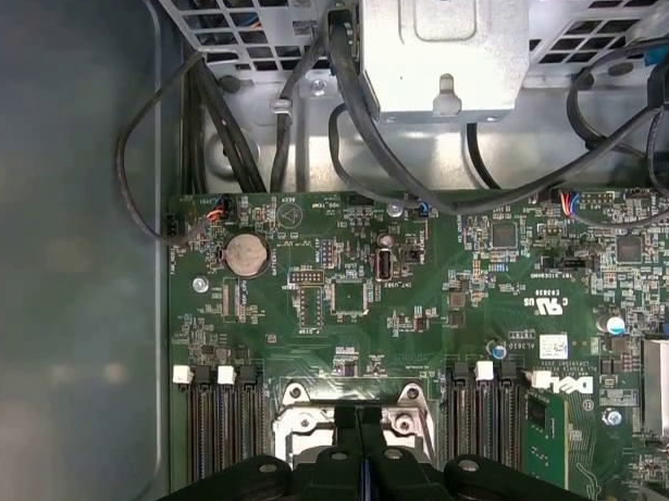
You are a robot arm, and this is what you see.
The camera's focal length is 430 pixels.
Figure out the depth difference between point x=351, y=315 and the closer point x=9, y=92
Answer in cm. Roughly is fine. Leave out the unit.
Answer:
9
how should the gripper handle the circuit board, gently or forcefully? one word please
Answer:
gently
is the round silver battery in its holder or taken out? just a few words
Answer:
in its holder
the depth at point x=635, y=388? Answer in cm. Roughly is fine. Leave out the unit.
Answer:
20
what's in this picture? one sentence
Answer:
a black robot gripper reaches over a green dell motherboard inside an open metal computer case, with black cables running across the top.
